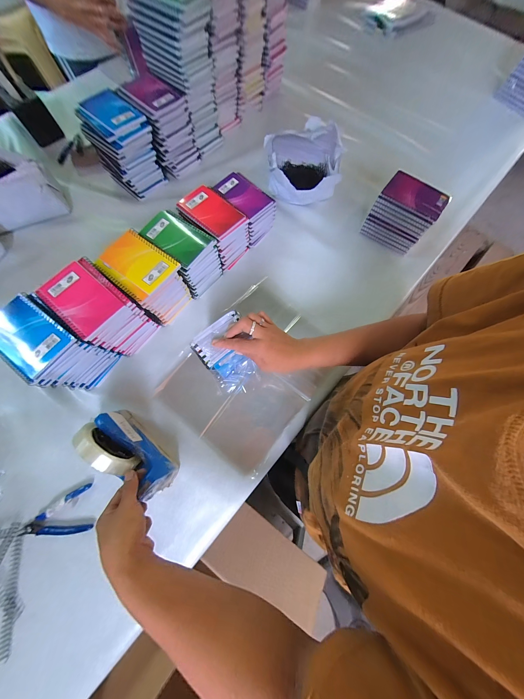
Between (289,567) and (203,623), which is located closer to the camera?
(203,623)

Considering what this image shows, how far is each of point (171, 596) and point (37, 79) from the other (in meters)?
2.56

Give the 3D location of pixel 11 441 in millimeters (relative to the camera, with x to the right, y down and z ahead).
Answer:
(-455, 168, 407)

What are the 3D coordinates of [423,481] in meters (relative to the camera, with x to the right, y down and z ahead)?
(0.119, 0.097, 0.165)

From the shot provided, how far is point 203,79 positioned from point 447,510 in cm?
87.6

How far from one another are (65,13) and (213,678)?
1.40 m

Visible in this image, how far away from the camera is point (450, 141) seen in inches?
28.20

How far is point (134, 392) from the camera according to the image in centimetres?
45.2

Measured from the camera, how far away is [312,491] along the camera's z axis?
28.4 cm

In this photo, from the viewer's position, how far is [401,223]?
0.51 m

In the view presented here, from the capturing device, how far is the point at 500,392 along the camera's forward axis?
0.16 m

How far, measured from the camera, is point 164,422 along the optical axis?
1.449ft

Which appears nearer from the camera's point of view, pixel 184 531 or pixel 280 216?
pixel 184 531

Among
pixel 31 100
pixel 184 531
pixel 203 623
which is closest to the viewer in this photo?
pixel 203 623

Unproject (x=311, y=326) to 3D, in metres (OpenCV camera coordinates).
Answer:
(0.113, -0.052, 0.514)

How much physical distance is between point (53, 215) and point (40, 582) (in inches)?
29.79

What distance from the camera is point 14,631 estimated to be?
0.34 metres

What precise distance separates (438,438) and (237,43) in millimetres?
922

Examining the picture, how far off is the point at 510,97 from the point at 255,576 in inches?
58.18

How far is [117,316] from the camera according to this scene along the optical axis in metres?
0.37

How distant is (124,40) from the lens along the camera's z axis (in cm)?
66.2

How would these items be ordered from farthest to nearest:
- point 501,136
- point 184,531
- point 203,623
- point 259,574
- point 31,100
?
point 501,136
point 31,100
point 259,574
point 184,531
point 203,623

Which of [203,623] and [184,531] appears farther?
[184,531]
